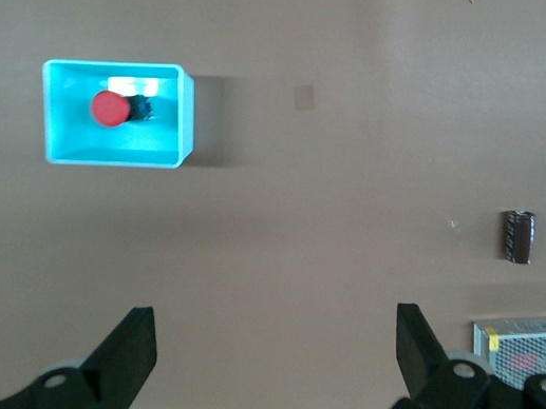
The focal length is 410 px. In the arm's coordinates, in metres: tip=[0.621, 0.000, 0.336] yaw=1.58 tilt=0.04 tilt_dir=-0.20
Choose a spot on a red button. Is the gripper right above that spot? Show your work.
Red button: pixel (109, 105)
Spot straight below the gripper: (298, 175)
Gap right in the image ≈ -0.190 m
Gap up in the image ≈ 0.088 m
Image right, in the arm's axes = (cos(yaw), sin(yaw)) = (cos(1.58), sin(1.58)) = (-0.009, 1.000)
Image up, in the arm's axes = (-sin(yaw), cos(yaw)) = (-1.000, -0.009)
Move = gap right × image right + gap up × image up = -0.190 × (-0.009, 1.000) + 0.088 × (-1.000, -0.009) = (-0.086, -0.191) m
Goal = tip + move = (0.621, 0.000) + (-0.086, -0.191) = (0.535, -0.191) m
Distance to move = √((-0.086)² + (-0.191)²) = 0.209 m
Lined up (within 0.02 m)? 0.209 ≥ 0.02, so no
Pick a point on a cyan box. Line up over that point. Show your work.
Cyan box: pixel (158, 142)
Spot straight below the gripper: (298, 175)
Gap right in the image ≈ -0.173 m
Gap up in the image ≈ 0.043 m
Image right, in the arm's axes = (cos(yaw), sin(yaw)) = (cos(1.58), sin(1.58)) = (-0.009, 1.000)
Image up, in the arm's axes = (-sin(yaw), cos(yaw)) = (-1.000, -0.009)
Move = gap right × image right + gap up × image up = -0.173 × (-0.009, 1.000) + 0.043 × (-1.000, -0.009) = (-0.041, -0.173) m
Goal = tip + move = (0.621, 0.000) + (-0.041, -0.173) = (0.580, -0.173) m
Distance to move = √((-0.041)² + (-0.173)²) = 0.178 m
Already lined up (within 0.02 m)? 0.178 ≥ 0.02, so no
